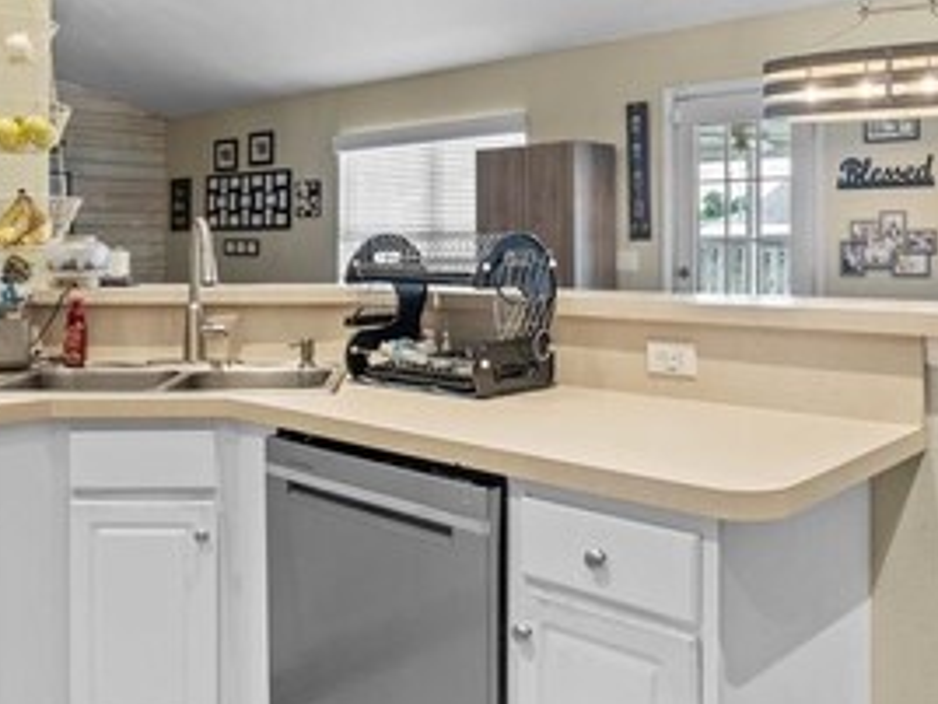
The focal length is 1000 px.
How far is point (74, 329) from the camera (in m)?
2.62
